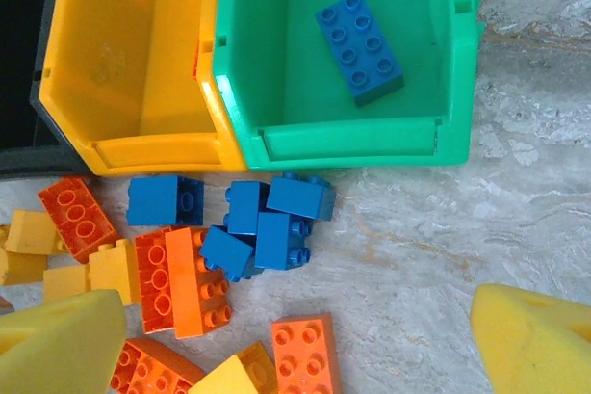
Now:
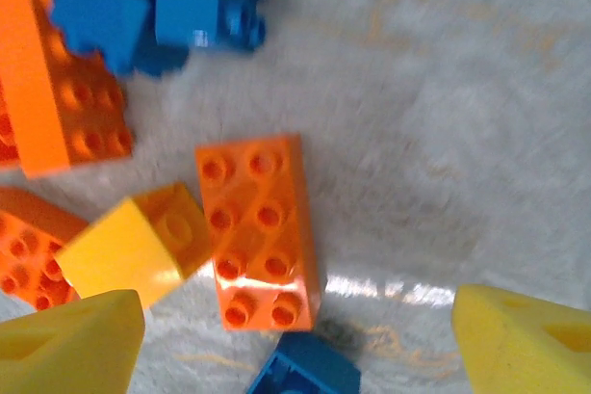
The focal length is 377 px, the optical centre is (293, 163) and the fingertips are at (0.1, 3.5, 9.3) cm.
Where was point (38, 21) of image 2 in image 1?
[193, 252]
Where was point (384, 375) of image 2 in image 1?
out of view
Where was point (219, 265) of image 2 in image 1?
out of view
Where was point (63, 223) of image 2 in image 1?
[183, 365]
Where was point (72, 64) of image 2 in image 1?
[206, 272]
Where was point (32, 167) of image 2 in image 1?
[181, 333]
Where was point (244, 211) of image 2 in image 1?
[298, 363]
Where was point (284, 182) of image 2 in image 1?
[322, 344]
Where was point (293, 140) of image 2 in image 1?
[326, 317]
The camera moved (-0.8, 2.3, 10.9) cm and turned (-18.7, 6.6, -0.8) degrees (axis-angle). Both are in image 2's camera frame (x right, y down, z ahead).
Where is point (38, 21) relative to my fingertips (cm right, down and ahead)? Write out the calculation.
Same point in image 1: (193, 252)
Lens distortion: small
With the camera's turn undone = (193, 252) rotated by (18.7, -6.6, 0.8) degrees = (147, 126)
Parallax in x = 147 - 38 = 109 px
Pixels from centre = 147 - 293 = -146 px
Depth = (focal length × move right - pixels from centre × move ahead) / parallax = (377 × (-0.8) - (-146) × 10.9) / 109 = (-301.6 - (-1591.4)) / 109 = 1289.8 / 109 = 11.8 cm
Right of the camera = (x - centre x) × depth / focal length = (38 - 293) × 11.8 / 377 = -8.0 cm
Down from the camera = (y - centre y) × depth / focal length = (21 - 163) × 11.8 / 377 = -4.4 cm
From the fingertips = (right, down, depth) - fingertips = (-8.0, -4.4, 11.8) - (0.1, 3.5, 9.3) = (-8.1, -7.9, 2.5) cm
Between the fingers? no
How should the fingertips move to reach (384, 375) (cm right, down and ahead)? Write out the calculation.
Same point in image 1: out of view, so can't triangulate
Estimated depth ≈ 13.7 cm
Right of the camera = (x - centre x) × depth / focal length = (384 - 293) × 13.7 / 377 = 3.3 cm
Down from the camera = (y - centre y) × depth / focal length = (375 - 163) × 13.7 / 377 = 7.7 cm
From the fingertips = (right, down, depth) - fingertips = (3.3, 7.7, 13.7) - (0.1, 3.5, 9.3) = (3.2, 4.2, 4.4) cm
Between the fingers? no
